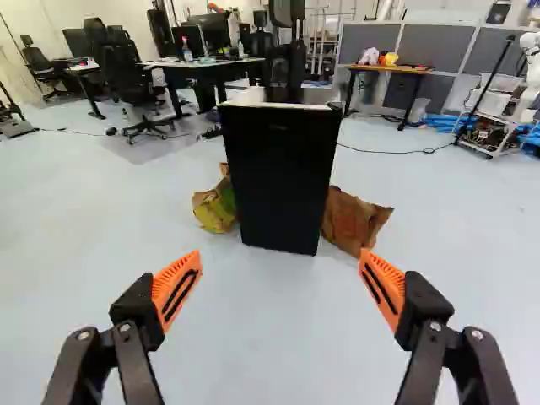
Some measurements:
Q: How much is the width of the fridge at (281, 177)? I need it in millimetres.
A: 436 mm
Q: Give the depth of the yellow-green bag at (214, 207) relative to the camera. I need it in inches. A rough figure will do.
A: 49 in
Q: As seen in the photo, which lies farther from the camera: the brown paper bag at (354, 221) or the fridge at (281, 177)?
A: the brown paper bag
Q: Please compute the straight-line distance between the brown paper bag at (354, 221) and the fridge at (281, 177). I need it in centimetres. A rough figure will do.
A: 53 cm
